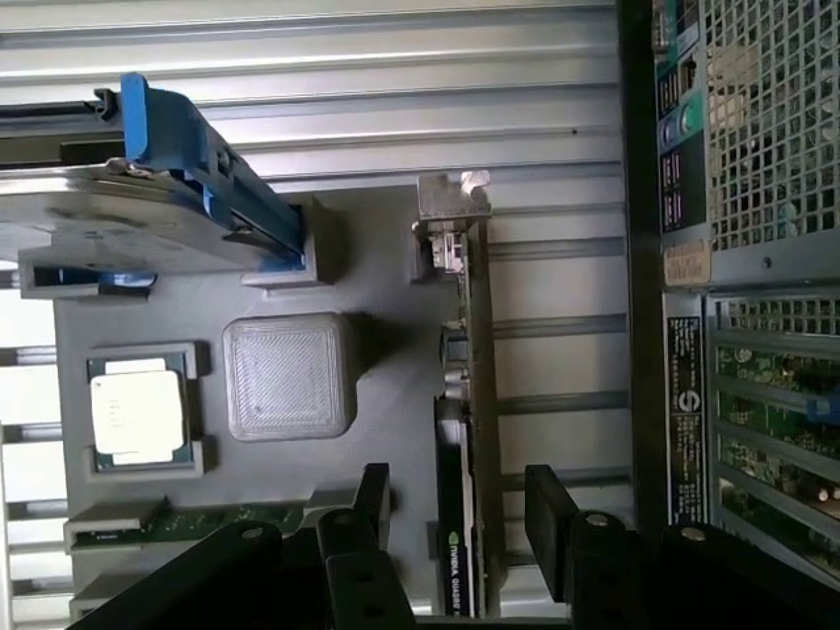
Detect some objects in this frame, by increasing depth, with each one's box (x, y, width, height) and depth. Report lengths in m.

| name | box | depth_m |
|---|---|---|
| metal bracket with blue handle | [121, 74, 183, 194] | 0.099 |
| grey plastic box | [224, 312, 133, 130] | 0.115 |
| grey fixture board | [55, 186, 403, 411] | 0.255 |

